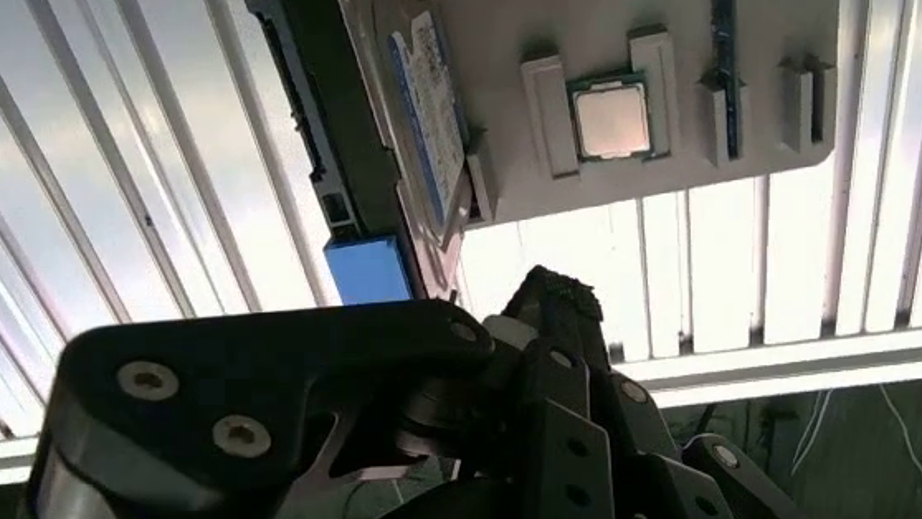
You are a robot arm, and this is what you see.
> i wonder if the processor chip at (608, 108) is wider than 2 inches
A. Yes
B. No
B
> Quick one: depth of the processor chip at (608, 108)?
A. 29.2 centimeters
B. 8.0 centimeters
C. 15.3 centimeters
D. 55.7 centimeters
A
